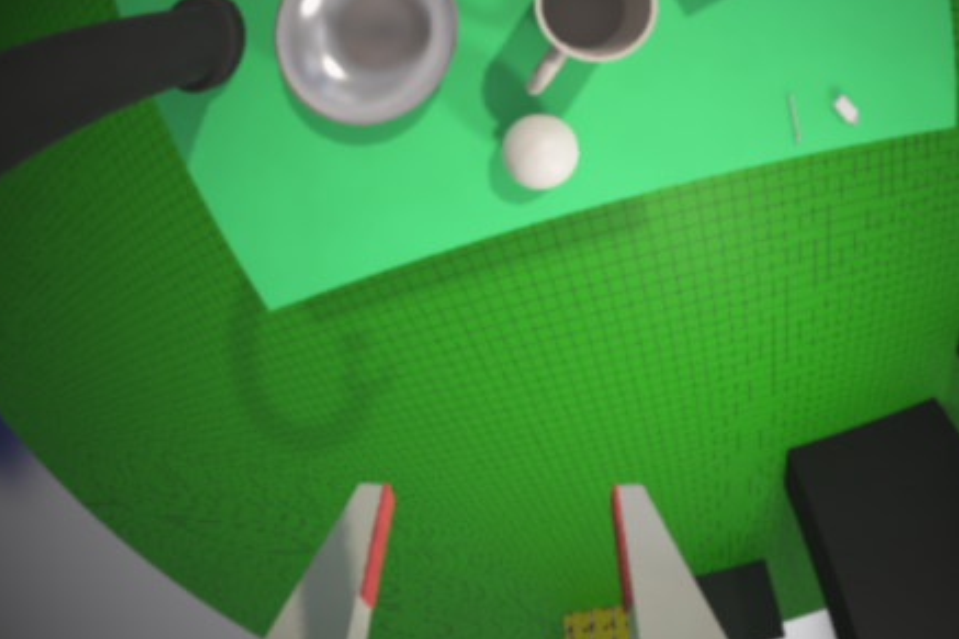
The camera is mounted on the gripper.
Compared with the jaws, the plug at (845, 108) is off to the right.
The separation between the fingertips and the bowl at (365, 29) measures 349 mm.
The remaining forward travel before the fingers are even with the ball at (538, 152) is 254 mm.
The camera is separated from the plug at (845, 108) by 333 mm.
The left-right offset of the mug at (591, 9) with respect to the end effector is 53 mm to the right.
